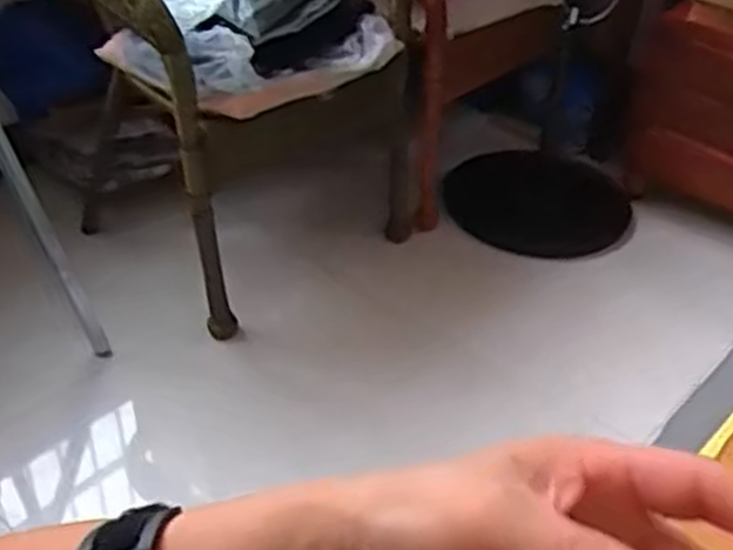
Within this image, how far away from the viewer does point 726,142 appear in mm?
1906

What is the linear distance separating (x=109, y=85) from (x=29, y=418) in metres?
0.62

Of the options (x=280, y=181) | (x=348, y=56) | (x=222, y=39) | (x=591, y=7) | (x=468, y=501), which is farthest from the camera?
(x=280, y=181)

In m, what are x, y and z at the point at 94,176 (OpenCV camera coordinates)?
(-0.574, -0.209, 1.936)

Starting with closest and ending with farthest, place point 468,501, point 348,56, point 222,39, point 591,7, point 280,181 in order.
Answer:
point 468,501, point 222,39, point 348,56, point 591,7, point 280,181

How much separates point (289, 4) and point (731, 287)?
957 mm

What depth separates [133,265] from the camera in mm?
1866

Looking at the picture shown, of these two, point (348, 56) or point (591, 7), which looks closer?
point (348, 56)

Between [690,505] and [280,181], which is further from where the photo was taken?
[280,181]

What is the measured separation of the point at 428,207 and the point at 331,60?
53.9 centimetres

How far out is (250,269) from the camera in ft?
5.81

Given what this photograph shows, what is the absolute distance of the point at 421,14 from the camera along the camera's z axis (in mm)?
1649

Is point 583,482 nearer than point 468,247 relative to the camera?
Yes

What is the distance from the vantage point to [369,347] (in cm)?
174.0

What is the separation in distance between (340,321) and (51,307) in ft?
1.71

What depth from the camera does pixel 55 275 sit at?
162.0 centimetres

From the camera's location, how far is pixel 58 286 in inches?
63.82

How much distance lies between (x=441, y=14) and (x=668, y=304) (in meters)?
0.70

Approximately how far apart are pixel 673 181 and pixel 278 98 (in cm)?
98.4

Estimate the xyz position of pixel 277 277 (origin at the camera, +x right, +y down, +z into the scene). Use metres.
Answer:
(-0.174, 0.005, 1.791)

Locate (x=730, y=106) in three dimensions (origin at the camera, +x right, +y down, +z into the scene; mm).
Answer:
(768, -356, 1867)

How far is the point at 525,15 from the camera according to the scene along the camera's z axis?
1.81 metres

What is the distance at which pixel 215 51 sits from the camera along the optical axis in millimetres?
1329
